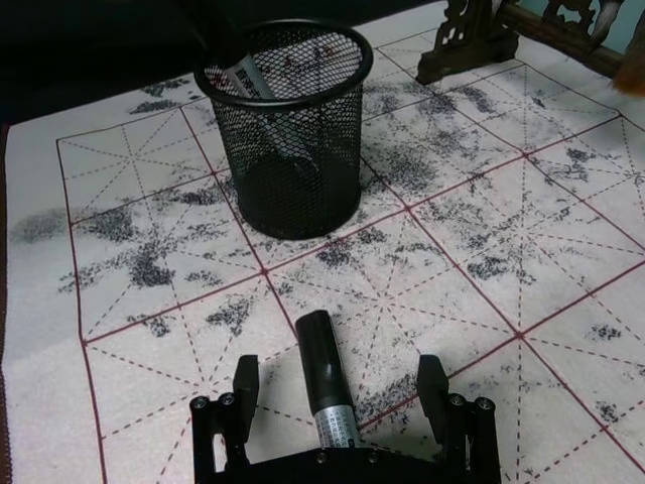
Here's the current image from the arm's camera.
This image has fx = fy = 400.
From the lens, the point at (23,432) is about 18.4 cm away.
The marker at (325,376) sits 17.8 cm from the camera.
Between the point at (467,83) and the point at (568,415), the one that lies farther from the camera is the point at (467,83).
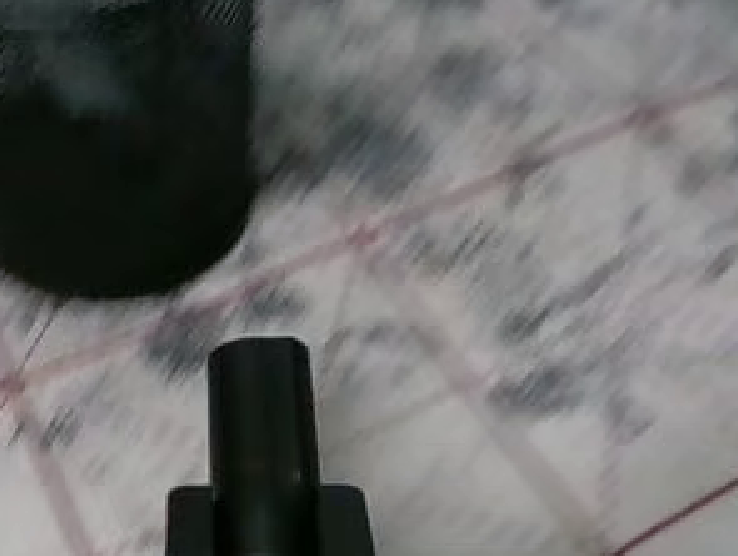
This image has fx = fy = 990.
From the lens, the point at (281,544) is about 15.9 cm away.
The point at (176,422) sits 21.5 cm from the camera.
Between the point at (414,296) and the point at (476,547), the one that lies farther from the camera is the point at (414,296).
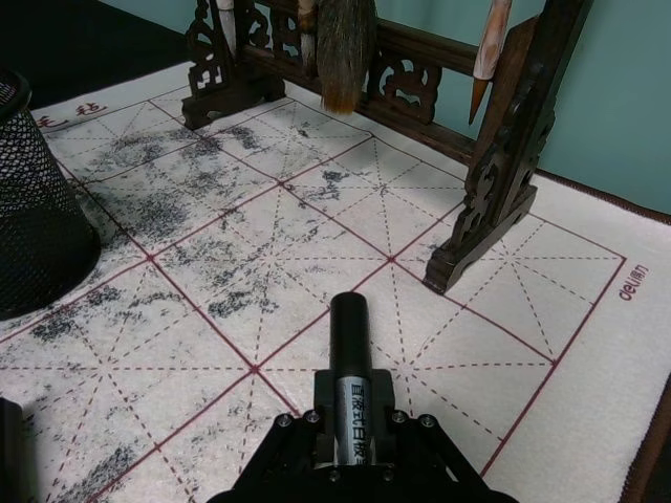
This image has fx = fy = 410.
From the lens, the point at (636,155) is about 27.9 cm away.
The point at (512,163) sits 20.5 cm from the camera.
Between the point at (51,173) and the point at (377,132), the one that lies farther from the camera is the point at (377,132).
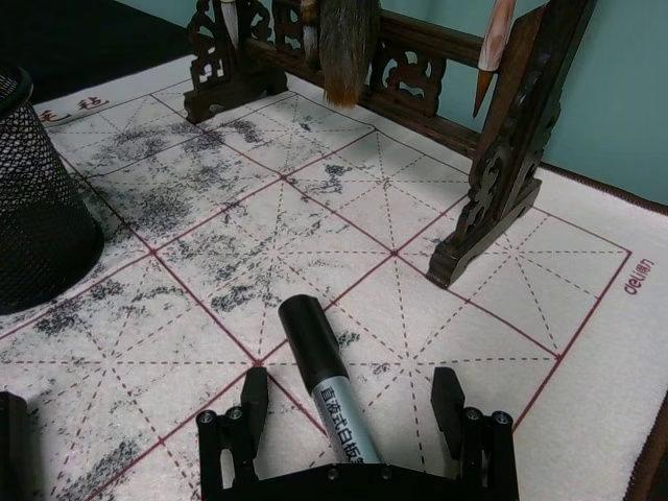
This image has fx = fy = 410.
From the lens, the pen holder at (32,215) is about 19.8 cm away.
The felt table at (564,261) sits 23.9 cm from the camera.
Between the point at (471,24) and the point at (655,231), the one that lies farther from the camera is the point at (471,24).
